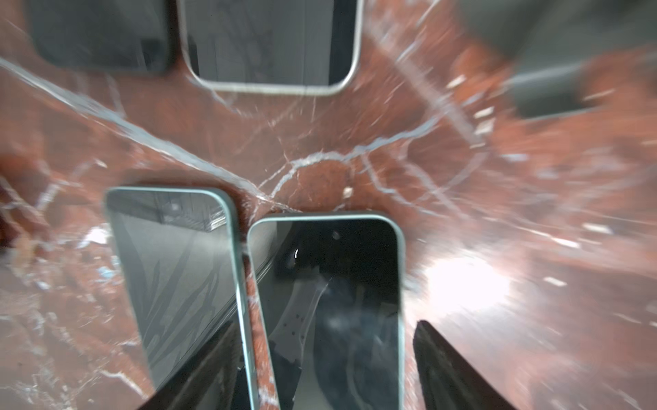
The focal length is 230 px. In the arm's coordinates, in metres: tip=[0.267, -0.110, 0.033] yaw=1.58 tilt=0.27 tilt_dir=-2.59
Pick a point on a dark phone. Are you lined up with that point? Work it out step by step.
Dark phone: at (99, 35)
Going straight down, the gripper lands at: (332, 303)
Offset right in the image ≈ -0.100 m
Offset up in the image ≈ 0.115 m
Image right, in the arm's axes = (cos(yaw), sin(yaw)) = (cos(1.58), sin(1.58)) = (-0.009, 1.000)
Image up, in the arm's axes = (-sin(yaw), cos(yaw)) = (-1.000, -0.009)
Move = offset right × image right + offset up × image up = -0.100 × (-0.009, 1.000) + 0.115 × (-1.000, -0.009) = (-0.114, -0.101) m
New position = tip + move = (0.267, -0.110) + (-0.114, -0.101) = (0.153, -0.211) m
Distance to move = √((-0.114)² + (-0.101)²) = 0.152 m
Lined up (within 0.02 m)? 0.152 ≥ 0.02, so no
